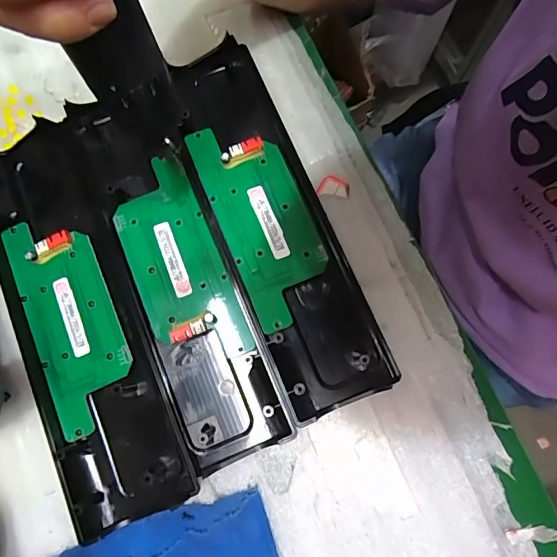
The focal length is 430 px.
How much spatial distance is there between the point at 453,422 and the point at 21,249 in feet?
0.94

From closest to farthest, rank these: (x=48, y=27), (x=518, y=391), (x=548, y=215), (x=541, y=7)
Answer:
(x=48, y=27), (x=541, y=7), (x=548, y=215), (x=518, y=391)

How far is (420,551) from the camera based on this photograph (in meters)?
0.24

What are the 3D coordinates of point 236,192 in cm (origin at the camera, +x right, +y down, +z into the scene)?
(-2.6, -5.5, 27.5)

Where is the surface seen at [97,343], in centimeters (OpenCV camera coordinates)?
(-10.8, 3.9, 25.8)

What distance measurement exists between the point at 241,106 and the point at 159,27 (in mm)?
76

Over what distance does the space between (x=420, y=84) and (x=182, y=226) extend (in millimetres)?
1061

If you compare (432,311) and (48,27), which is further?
(432,311)

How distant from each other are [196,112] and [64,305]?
159mm

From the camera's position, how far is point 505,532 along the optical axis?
24.8 cm

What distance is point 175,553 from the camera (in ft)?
0.79

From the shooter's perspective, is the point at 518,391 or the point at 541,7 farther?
the point at 518,391

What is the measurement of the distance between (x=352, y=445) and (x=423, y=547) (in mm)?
64

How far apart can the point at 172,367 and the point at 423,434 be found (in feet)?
0.51

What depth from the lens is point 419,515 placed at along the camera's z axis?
24.3 centimetres

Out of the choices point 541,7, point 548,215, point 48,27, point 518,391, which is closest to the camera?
point 48,27

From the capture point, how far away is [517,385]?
418 mm

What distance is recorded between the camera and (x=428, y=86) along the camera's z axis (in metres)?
1.13

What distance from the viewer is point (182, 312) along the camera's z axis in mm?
266

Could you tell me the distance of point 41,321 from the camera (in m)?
0.27

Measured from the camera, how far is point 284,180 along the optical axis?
0.28 m

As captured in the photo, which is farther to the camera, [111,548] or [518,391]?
[518,391]

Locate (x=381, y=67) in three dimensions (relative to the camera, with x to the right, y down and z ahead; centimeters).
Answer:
(23.9, -48.9, 100.7)
